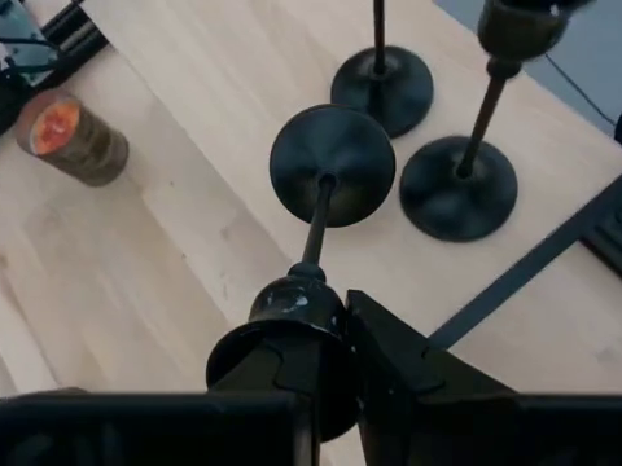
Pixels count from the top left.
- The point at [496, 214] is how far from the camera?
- 249 millimeters
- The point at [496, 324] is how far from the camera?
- 381 millimeters
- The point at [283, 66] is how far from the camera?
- 307 millimeters
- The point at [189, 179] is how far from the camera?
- 465 millimeters
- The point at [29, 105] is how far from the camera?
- 421 millimeters
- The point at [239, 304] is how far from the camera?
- 423 millimeters
